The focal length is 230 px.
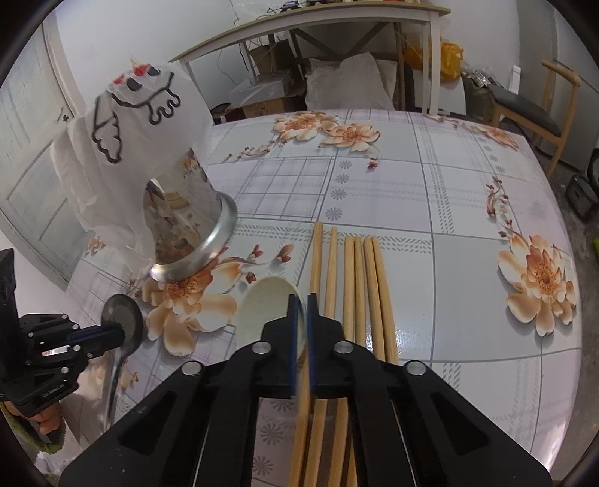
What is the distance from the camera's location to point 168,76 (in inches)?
3.85

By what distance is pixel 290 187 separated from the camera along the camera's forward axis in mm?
228

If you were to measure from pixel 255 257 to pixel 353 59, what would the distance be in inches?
52.14

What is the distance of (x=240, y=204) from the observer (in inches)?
9.00

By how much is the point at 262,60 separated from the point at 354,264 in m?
1.71

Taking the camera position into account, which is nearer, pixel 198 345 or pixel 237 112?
pixel 198 345

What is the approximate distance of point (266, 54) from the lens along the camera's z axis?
1.17 metres

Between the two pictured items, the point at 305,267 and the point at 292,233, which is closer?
the point at 305,267

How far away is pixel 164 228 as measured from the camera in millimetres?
156

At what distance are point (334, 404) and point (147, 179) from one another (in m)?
0.17

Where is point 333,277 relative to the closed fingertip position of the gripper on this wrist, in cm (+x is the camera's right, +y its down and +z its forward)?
(1.8, -1.5, 2.8)

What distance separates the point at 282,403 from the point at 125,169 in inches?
6.55

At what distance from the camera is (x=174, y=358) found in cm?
14.1

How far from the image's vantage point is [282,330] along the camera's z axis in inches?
3.56

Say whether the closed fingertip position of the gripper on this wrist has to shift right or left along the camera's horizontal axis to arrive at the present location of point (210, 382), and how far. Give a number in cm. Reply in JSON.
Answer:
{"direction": "left", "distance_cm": 3.4}

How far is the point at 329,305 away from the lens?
14.6 centimetres

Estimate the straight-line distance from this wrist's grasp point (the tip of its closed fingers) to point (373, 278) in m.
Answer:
0.05

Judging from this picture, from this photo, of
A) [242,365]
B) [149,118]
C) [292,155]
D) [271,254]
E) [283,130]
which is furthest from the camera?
[283,130]

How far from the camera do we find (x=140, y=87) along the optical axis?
84 millimetres

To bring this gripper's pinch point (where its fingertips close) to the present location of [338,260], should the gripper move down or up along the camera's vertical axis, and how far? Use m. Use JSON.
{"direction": "up", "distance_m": 0.026}

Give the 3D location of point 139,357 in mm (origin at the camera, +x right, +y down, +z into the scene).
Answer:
(-145, 96, 144)

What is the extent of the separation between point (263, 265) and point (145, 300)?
0.422ft

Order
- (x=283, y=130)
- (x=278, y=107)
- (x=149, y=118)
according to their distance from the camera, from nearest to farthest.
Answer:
(x=149, y=118)
(x=283, y=130)
(x=278, y=107)

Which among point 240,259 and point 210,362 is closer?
point 210,362

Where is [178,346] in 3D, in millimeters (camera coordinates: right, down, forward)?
(-99, 77, 147)

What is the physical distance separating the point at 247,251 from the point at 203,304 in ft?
0.19

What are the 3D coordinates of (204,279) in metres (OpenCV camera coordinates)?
(-0.086, 0.028, 0.181)
